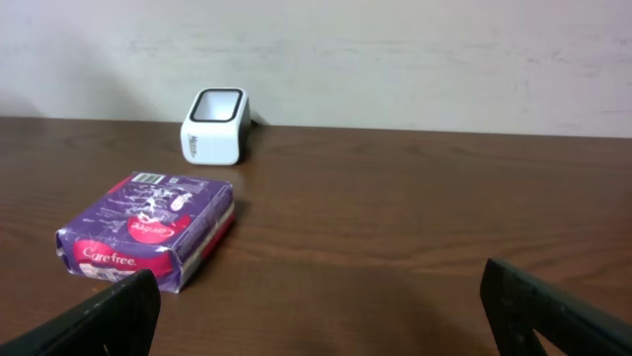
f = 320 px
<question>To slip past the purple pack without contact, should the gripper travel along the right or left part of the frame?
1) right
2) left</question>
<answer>1)</answer>
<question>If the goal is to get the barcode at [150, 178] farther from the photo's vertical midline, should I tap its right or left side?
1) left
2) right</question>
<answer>2)</answer>
